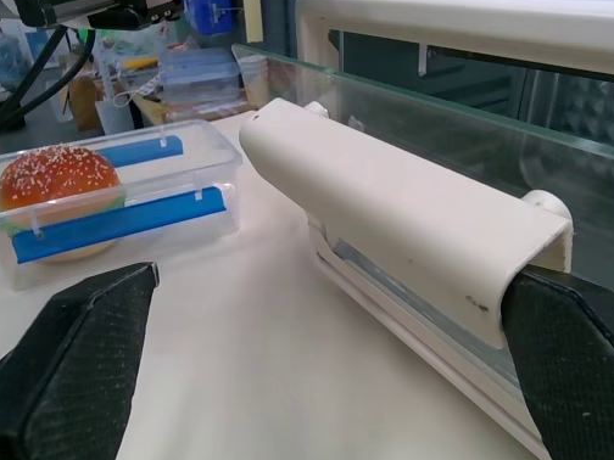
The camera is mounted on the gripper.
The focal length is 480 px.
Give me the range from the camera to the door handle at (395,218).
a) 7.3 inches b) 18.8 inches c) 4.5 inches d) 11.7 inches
c
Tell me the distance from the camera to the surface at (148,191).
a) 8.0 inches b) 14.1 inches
b
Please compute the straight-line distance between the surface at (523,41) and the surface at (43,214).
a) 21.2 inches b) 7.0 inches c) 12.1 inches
c
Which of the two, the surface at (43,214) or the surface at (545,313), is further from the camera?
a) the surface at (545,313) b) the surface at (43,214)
b
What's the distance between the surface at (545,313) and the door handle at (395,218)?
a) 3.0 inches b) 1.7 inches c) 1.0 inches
b
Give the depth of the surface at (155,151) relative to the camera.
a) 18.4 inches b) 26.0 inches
a
